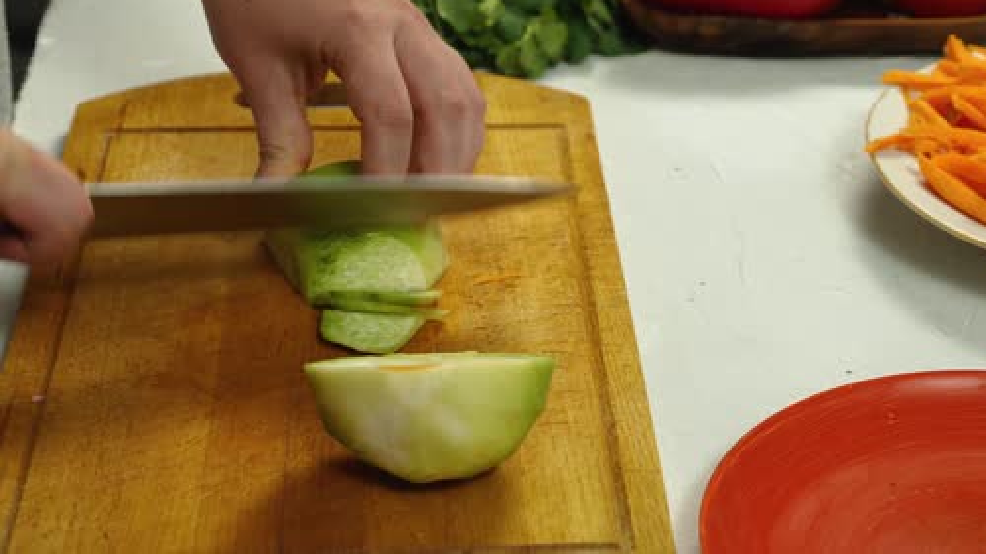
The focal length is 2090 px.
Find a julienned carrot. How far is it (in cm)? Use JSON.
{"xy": [973, 202], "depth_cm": 89.4}
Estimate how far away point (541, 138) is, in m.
1.011
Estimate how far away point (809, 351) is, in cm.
88.6
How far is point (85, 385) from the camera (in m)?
0.829
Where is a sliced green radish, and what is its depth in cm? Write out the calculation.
Position in the image: (432, 409)
Edge pixels: (320, 411), (543, 409)
Size in the image = √((543 - 320)² + (411 - 409)²) = 223 px
Actual size ≈ 8.1 cm
Distance from the camera = focal length × actual size / size in the image = 2090 × 8.1 / 223 = 75.9 cm
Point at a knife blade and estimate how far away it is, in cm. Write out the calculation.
Position in the image: (300, 204)
Edge pixels: (95, 211), (572, 188)
Size in the image = √((572 - 95)² + (211 - 188)²) = 478 px
Actual size ≈ 18.4 cm
Distance from the camera = focal length × actual size / size in the image = 2090 × 18.4 / 478 = 80.5 cm
